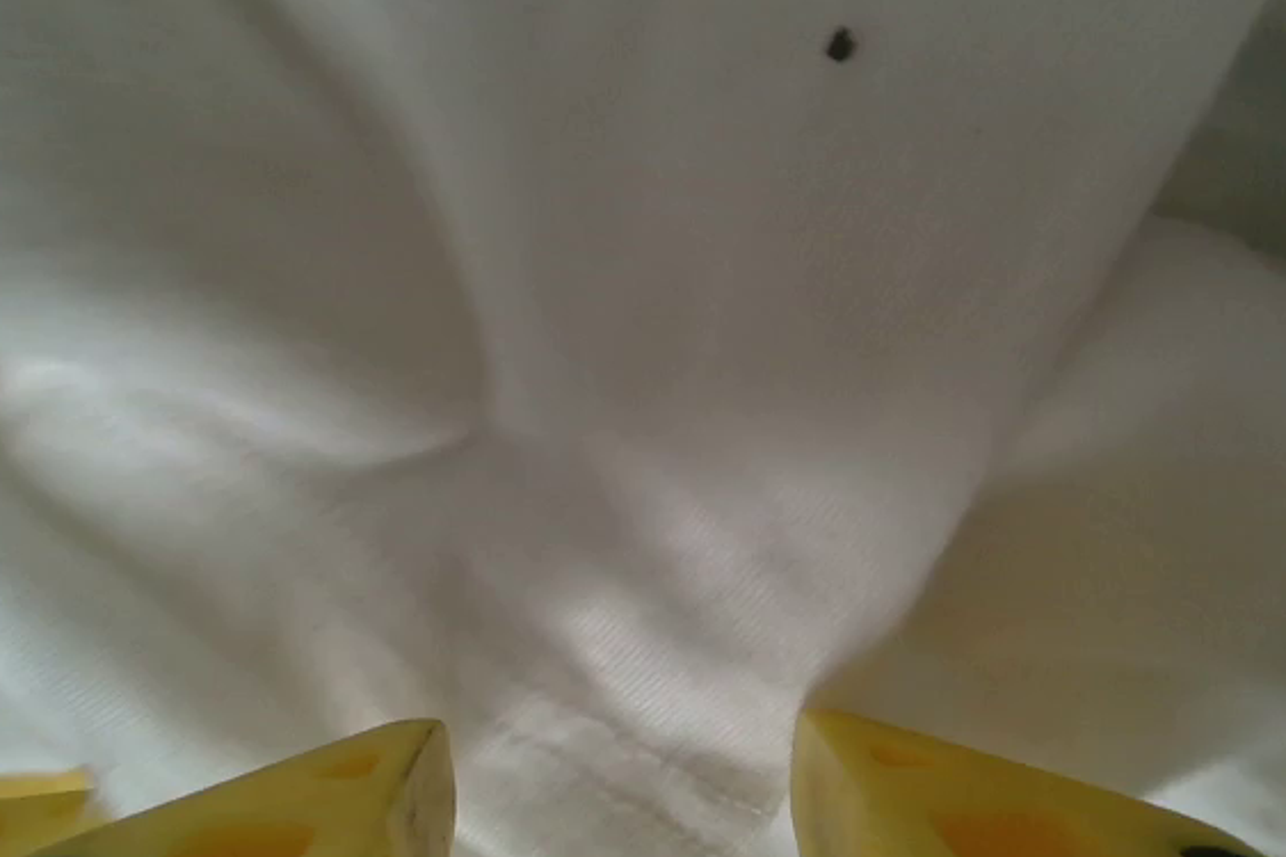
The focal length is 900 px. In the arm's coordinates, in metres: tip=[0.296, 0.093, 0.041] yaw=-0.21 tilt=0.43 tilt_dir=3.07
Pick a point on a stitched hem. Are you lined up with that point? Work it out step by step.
Stitched hem: at (629, 785)
Spot straight below the gripper: (636, 730)
Error right in the picture ≈ -0.001 m
Error up in the picture ≈ -0.007 m
Picture right, in the arm's axes = (cos(yaw), sin(yaw)) = (cos(-0.21), sin(-0.21)) = (0.978, -0.208)
Picture up, in the arm's axes = (-sin(yaw), cos(yaw)) = (0.208, 0.978)
Move = error right · picture right + error up · picture up = -0.001 · (0.978, -0.208) + (-0.007) · (0.208, 0.978) = (-0.002, -0.007) m
New position = tip + move = (0.296, 0.093) + (-0.002, -0.007) = (0.294, 0.086) m
Distance to move = √((-0.002)² + (-0.007)²) = 0.007 m
Lined up (within 0.02 m)? 0.007 < 0.02, so yes
